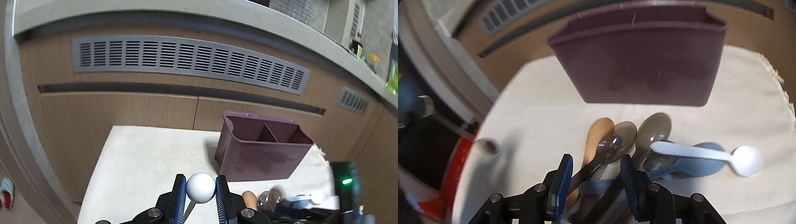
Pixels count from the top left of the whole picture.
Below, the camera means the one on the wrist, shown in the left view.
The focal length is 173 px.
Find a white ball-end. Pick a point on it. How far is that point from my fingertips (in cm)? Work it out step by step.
Where the fingertips would meet: pixel (199, 179), depth ~ 13.1 cm
White ball-end: pixel (201, 187), depth ~ 11.1 cm
Forward = object depth - fingertip depth = 11.1 - 13.1 = -2.0 cm
Right of the fingertips ~ 0.2 cm
Down from the fingertips ~ 0.1 cm
Straight-line distance = sqrt(forward**2 + right**2 + down**2) = sqrt((-2.0)**2 + 0.2**2 + 0.1**2) = 2.0 cm
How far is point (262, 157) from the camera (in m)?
0.29
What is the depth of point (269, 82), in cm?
39.8
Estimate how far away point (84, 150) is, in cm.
43.8
